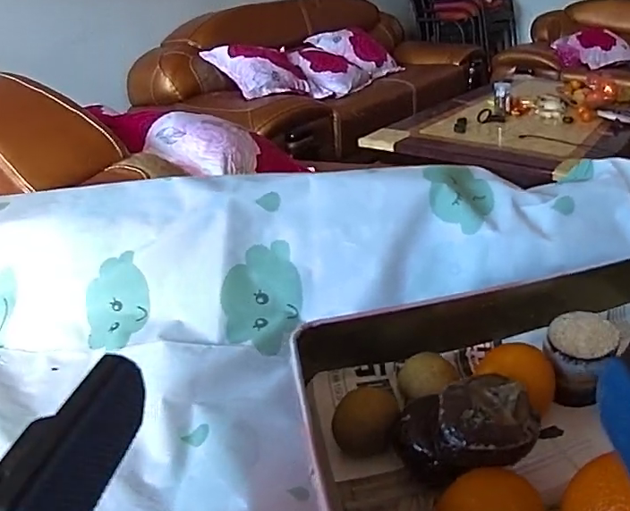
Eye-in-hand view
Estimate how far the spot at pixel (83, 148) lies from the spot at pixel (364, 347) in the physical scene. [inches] approximately 41.6 inches
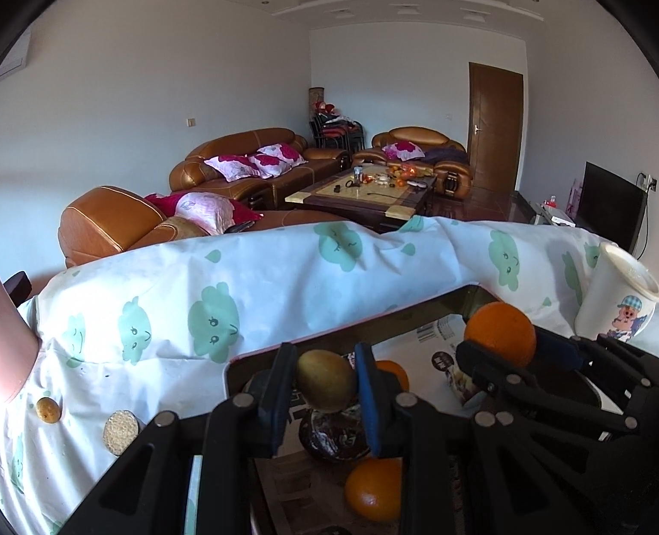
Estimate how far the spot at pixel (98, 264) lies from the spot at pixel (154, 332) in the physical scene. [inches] approximately 4.9 inches
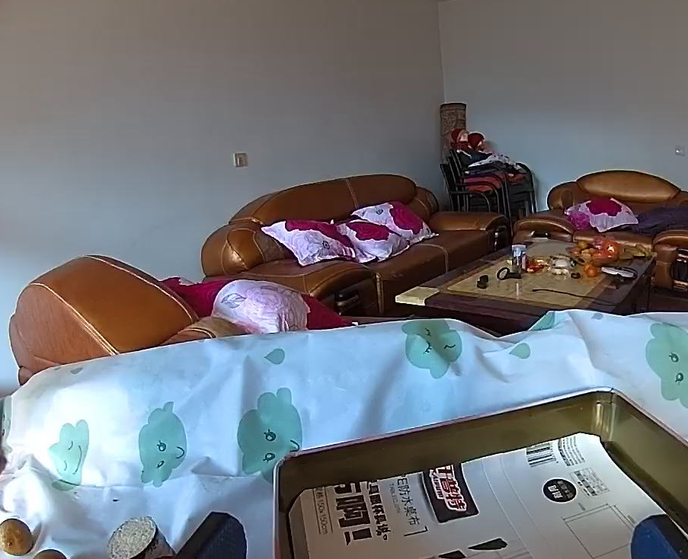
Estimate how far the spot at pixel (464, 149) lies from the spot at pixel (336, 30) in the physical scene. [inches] approximately 63.5 inches
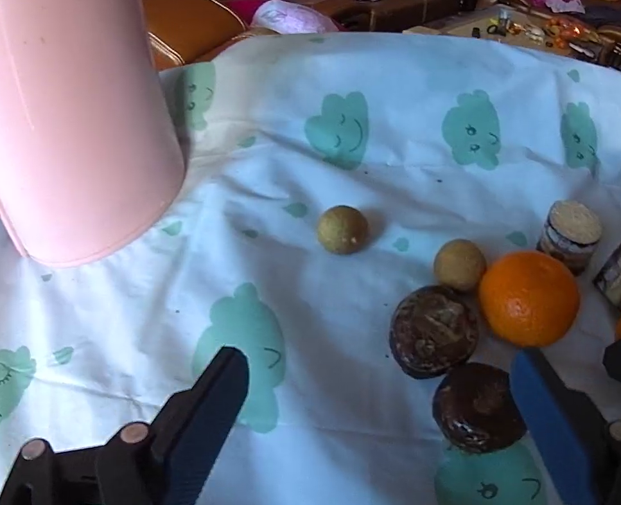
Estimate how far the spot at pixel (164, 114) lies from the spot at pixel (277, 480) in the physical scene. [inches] approximately 8.8 inches
